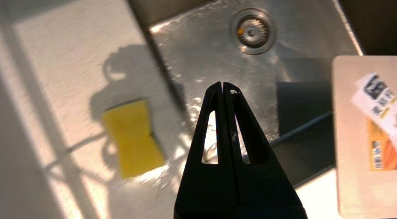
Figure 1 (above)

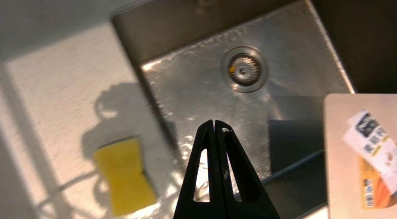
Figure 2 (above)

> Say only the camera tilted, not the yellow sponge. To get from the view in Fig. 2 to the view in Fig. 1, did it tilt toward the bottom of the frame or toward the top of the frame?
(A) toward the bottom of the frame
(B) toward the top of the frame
A
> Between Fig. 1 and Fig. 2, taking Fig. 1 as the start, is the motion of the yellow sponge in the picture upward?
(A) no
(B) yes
A
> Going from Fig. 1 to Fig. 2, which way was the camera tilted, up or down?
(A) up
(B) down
A
